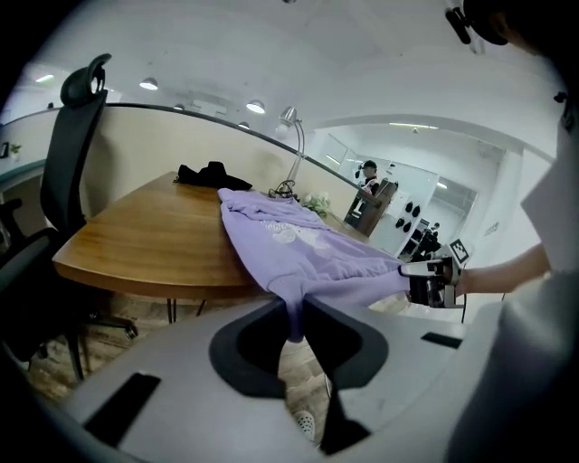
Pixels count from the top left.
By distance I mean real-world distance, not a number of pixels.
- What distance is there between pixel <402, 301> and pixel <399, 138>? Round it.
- Straight line: 372 centimetres.
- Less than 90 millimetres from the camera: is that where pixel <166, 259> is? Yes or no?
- No
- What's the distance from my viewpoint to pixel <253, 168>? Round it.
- 64 centimetres.
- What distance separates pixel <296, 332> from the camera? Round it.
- Roughly 10 centimetres.
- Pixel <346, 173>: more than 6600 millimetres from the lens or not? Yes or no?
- No
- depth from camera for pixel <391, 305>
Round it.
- Roughly 143 centimetres.
